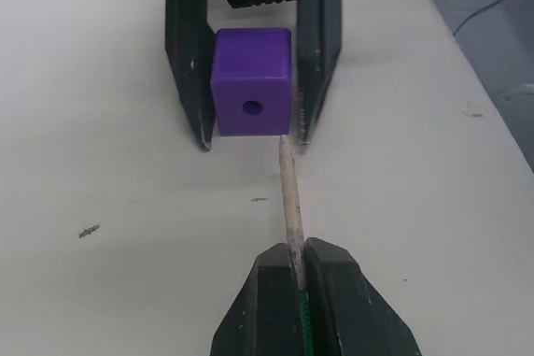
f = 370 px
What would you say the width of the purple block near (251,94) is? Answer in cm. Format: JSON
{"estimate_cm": 2.7}
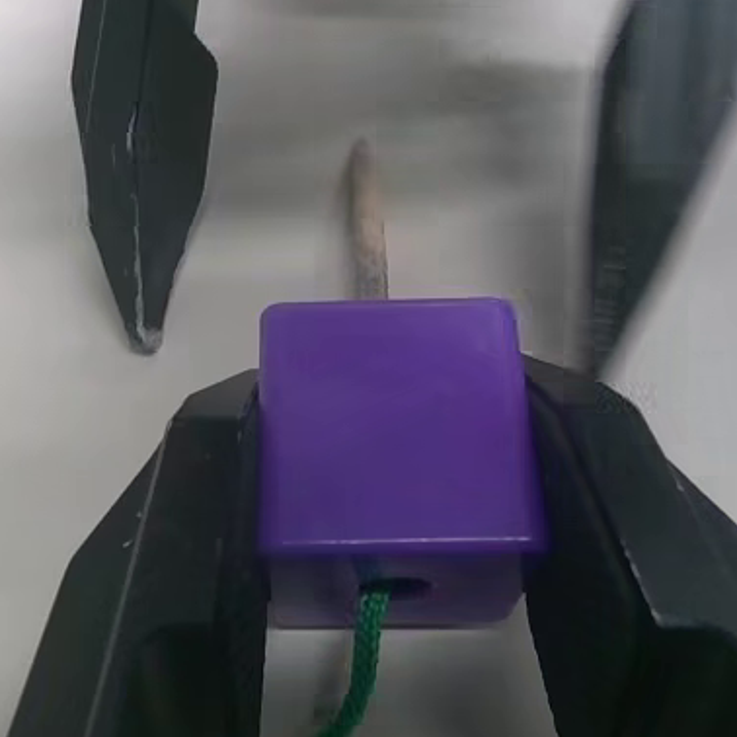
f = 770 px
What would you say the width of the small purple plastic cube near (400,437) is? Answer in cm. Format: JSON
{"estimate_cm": 2.7}
